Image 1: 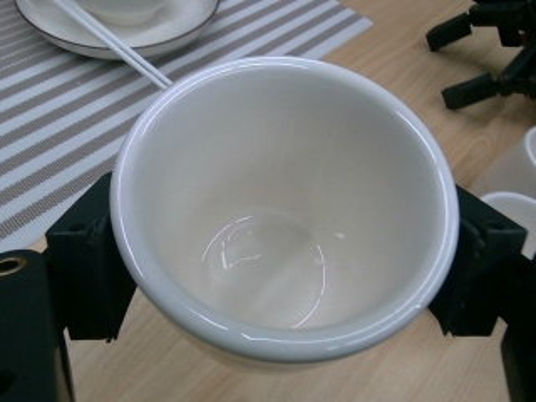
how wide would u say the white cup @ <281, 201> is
My estimate is 7.4 cm.
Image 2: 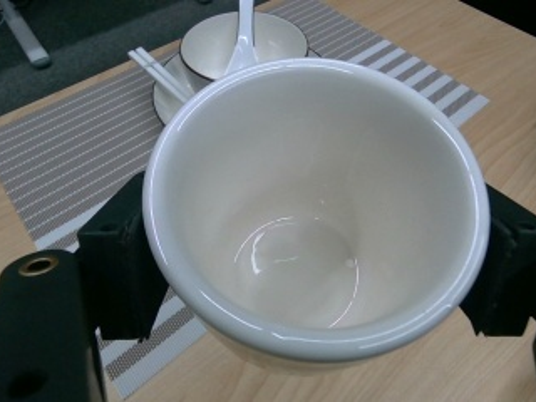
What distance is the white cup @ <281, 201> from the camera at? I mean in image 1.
The camera is 12.9 cm from the white cup @ <281, 201>.
